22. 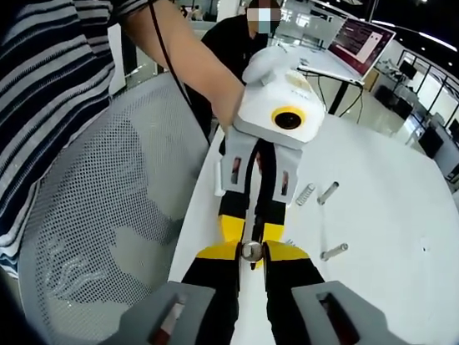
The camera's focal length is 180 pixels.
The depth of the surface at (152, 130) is 24.1 cm.
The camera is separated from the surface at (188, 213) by 27.6 cm.
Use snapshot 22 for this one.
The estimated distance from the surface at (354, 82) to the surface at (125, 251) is 75.8 cm.
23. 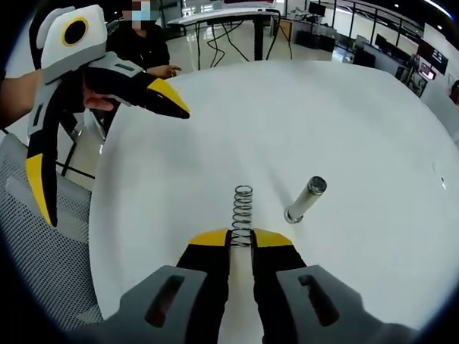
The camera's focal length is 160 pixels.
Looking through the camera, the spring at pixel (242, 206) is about 14.6 cm away.
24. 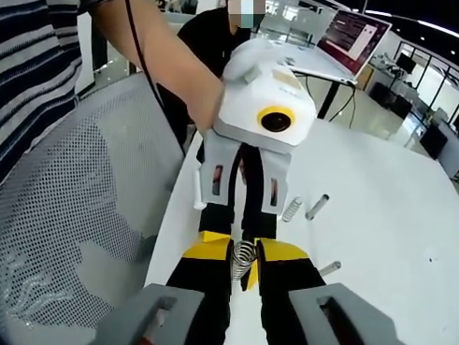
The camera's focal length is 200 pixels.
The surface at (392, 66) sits 287.5 cm from the camera.
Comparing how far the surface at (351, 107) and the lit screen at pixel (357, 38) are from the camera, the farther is the surface at (351, 107).
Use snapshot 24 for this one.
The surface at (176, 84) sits 21.9 cm from the camera.
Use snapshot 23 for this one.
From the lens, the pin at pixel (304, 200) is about 10.1 cm away.
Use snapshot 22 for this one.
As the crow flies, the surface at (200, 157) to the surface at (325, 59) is 65.5 cm.
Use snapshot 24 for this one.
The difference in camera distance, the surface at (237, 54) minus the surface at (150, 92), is -14.0 cm.
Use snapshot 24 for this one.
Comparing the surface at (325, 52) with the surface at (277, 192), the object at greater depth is the surface at (325, 52).
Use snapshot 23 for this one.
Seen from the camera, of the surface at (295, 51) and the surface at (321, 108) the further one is the surface at (295, 51).
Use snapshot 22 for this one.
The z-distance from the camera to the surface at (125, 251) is 19.3 cm.
